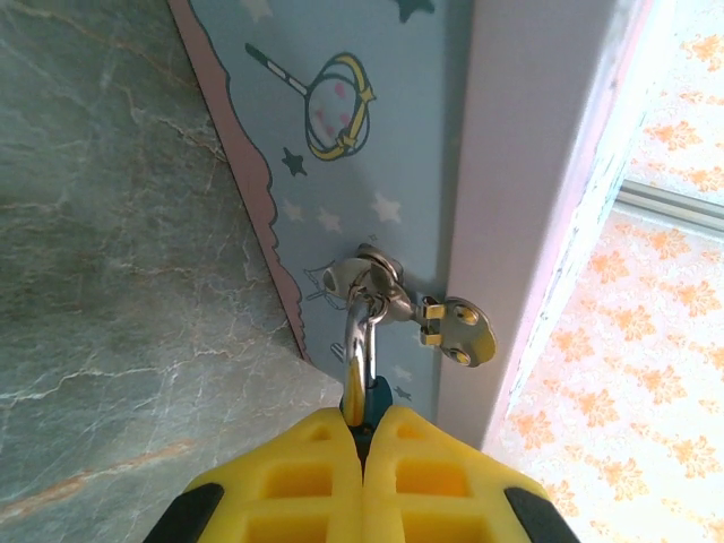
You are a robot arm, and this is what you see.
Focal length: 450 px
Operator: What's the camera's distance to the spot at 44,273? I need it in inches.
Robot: The depth is 3.2 in.
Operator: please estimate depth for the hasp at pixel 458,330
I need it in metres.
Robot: It's about 0.088 m away.
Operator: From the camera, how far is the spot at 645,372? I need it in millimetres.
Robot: About 637 mm.
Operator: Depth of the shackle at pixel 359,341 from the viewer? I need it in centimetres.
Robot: Somewhere near 8.5 cm.
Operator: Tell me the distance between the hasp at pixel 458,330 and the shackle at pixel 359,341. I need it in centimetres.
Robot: That's roughly 2.0 cm.
